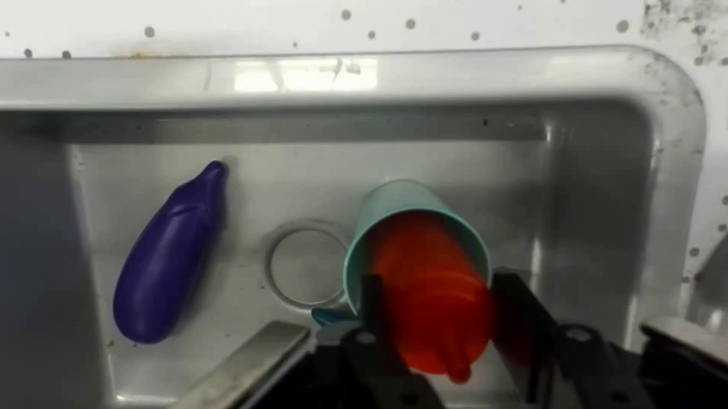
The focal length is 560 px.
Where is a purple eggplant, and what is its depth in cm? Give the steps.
Position in the image: (168, 259)
Endpoints: (129, 338), (217, 161)
Span in pixels = √((217 − 129)² + (338 − 161)²) = 198 px
True span ≈ 8.8 cm
Distance from the camera = focal length × true span ÷ span in pixels = 560 × 8.8 ÷ 198 = 24.9 cm
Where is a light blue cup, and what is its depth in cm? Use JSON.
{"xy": [397, 197], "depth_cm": 21.2}
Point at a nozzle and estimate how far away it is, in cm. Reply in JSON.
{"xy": [453, 357], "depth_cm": 15.4}
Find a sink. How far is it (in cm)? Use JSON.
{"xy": [171, 81], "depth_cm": 16.8}
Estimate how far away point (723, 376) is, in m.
0.11
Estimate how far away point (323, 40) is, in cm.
16.4
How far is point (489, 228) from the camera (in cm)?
24.8
